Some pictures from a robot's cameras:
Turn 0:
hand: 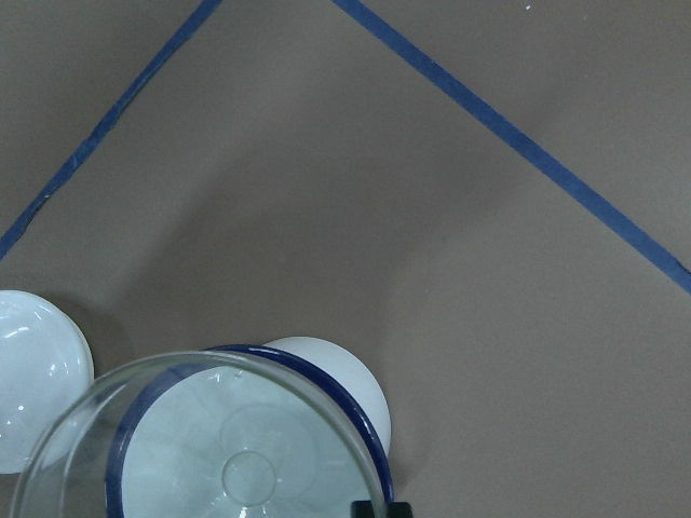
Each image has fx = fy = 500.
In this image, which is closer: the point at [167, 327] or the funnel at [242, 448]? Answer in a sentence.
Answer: Of the funnel at [242, 448] and the point at [167, 327], the one nearer the lens is the funnel at [242, 448].
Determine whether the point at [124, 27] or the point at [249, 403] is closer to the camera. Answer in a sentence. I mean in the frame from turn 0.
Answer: In the depth comparison of the point at [124, 27] and the point at [249, 403], the closer one is the point at [249, 403].
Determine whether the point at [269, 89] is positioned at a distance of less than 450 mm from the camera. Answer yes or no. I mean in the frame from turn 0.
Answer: yes
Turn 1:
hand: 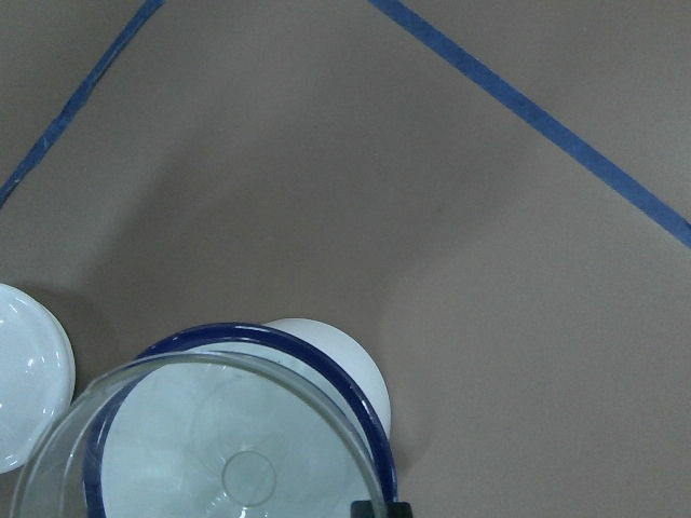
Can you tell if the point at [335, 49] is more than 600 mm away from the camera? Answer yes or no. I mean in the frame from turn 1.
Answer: no
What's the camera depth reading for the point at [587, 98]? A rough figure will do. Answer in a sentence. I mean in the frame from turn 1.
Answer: The range from the camera to the point at [587, 98] is 253 mm.
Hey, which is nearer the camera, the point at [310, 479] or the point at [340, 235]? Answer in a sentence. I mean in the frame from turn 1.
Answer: Of the point at [310, 479] and the point at [340, 235], the camera is closer to the point at [310, 479].
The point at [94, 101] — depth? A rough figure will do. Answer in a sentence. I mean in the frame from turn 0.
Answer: The z-distance from the camera to the point at [94, 101] is 313 mm.
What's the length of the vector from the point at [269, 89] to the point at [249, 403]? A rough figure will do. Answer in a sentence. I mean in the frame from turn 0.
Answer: The distance separating the point at [269, 89] and the point at [249, 403] is roughly 189 mm.
